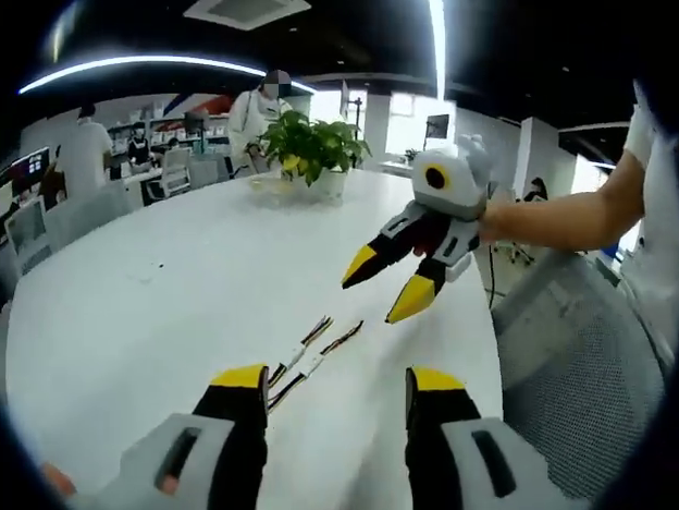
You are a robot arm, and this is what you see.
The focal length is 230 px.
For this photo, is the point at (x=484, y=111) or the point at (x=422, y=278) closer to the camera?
The point at (x=422, y=278)
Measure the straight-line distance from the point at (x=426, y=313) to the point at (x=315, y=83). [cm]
617 centimetres
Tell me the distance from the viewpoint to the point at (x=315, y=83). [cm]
458 centimetres
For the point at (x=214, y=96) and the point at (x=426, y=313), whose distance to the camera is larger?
The point at (x=214, y=96)
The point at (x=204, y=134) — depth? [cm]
338 centimetres
